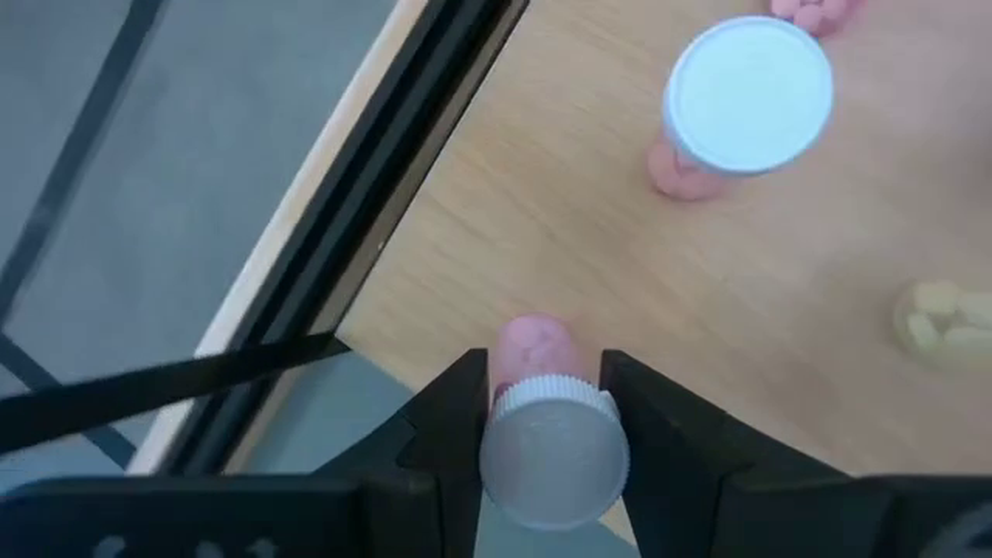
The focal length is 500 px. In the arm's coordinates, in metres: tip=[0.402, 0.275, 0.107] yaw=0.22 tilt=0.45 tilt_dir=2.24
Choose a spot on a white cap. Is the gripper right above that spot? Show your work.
White cap: at (555, 451)
Spot straight below the gripper: (546, 371)
Offset right in the picture ≈ 0.005 m
Offset up in the picture ≈ -0.009 m
Picture right, in the arm's axes = (cos(yaw), sin(yaw)) = (cos(0.22), sin(0.22)) = (0.976, 0.218)
Picture up, in the arm's axes = (-sin(yaw), cos(yaw)) = (-0.218, 0.976)
Move = offset right × picture right + offset up × picture up = 0.005 × (0.976, 0.218) + (-0.009) × (-0.218, 0.976) = (0.007, -0.008) m
New position = tip + move = (0.402, 0.275) + (0.007, -0.008) = (0.409, 0.267) m
Distance to move = √(0.007² + (-0.008)²) = 0.011 m
Lined up (within 0.02 m)? 0.011 < 0.02, so yes
